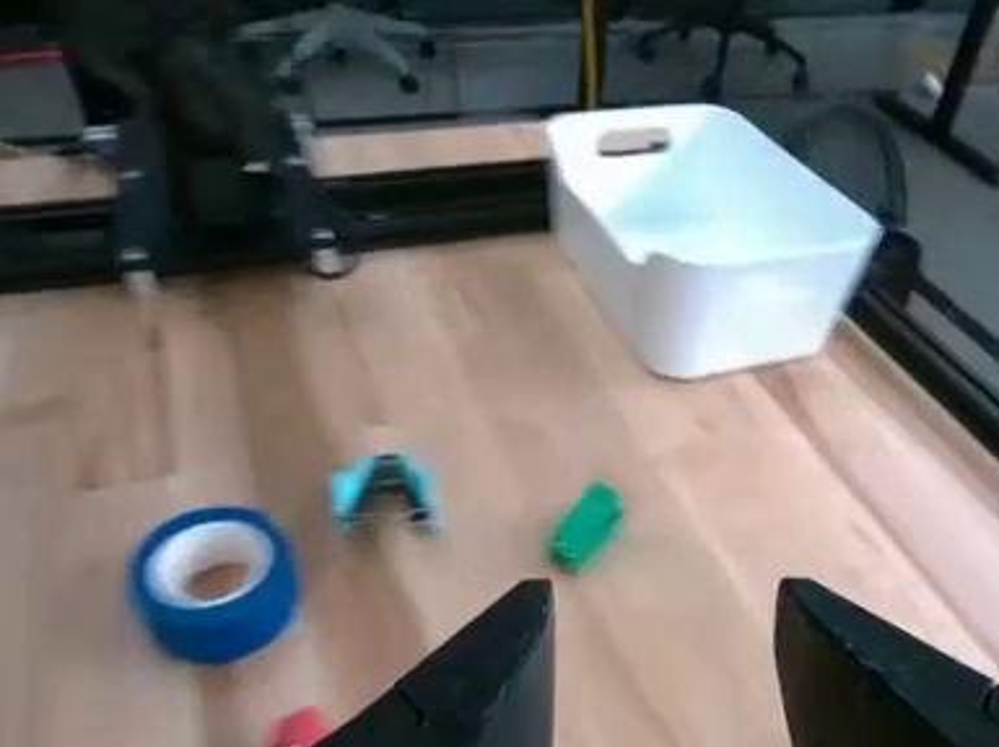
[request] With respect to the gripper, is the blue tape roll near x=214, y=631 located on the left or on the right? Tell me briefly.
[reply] The blue tape roll near x=214, y=631? left.
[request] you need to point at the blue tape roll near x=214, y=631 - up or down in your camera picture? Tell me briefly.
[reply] Down.
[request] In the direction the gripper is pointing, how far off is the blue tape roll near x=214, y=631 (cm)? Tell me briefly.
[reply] 17.5 centimetres or so.
